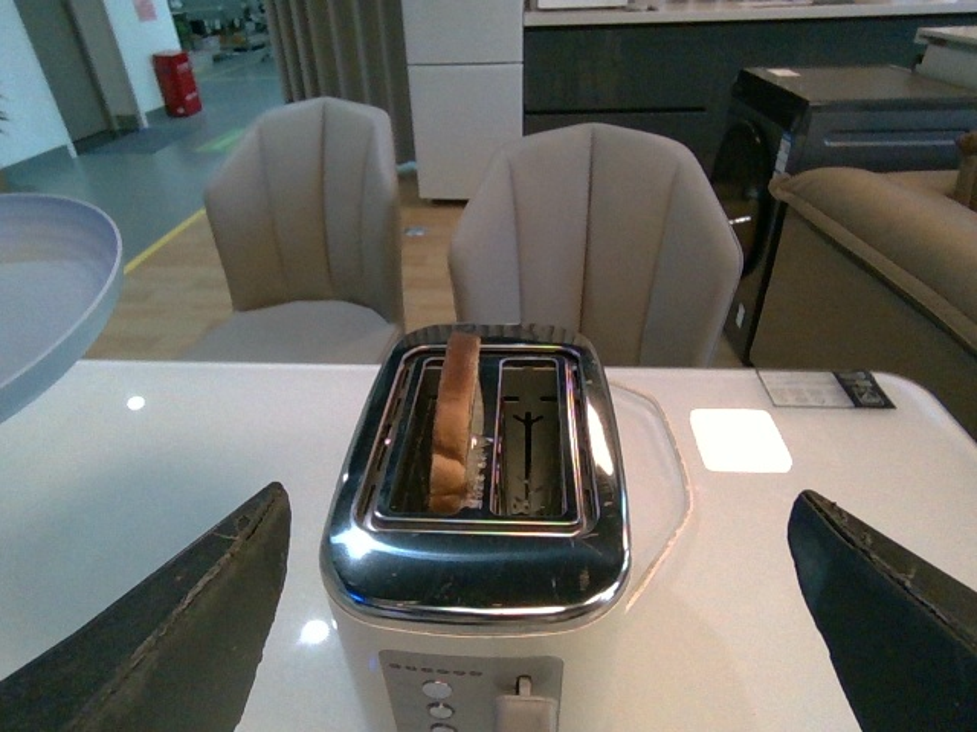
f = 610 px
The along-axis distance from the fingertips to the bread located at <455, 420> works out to 19.0 centimeters.
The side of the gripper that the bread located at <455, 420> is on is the left.
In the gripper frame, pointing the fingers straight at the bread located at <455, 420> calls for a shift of 2.6 centimeters to the left and 11.3 centimeters down.
